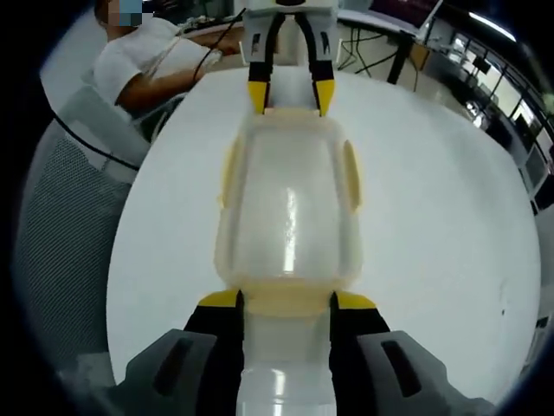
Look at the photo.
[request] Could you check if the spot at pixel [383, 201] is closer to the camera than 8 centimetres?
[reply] no
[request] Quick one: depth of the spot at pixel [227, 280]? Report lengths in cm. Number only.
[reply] 14
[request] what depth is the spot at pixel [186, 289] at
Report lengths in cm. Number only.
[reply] 13
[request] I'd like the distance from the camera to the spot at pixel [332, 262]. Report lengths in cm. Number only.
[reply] 14
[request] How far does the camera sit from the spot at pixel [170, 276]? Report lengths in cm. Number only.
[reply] 14
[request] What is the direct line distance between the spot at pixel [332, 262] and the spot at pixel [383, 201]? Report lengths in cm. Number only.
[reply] 8
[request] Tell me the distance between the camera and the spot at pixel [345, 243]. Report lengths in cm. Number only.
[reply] 15
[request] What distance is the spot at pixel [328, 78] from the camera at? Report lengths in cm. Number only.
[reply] 15
